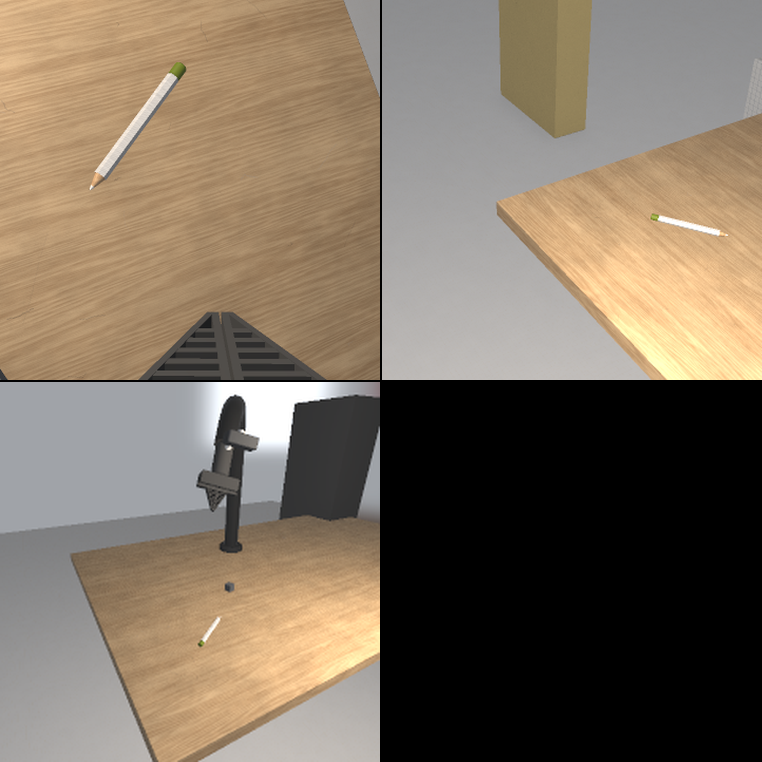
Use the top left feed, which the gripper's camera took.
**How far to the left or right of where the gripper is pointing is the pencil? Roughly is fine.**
Left 4 centimeters.

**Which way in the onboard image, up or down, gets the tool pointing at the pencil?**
Up.

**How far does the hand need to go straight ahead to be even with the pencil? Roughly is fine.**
Approx. 26 centimeters.

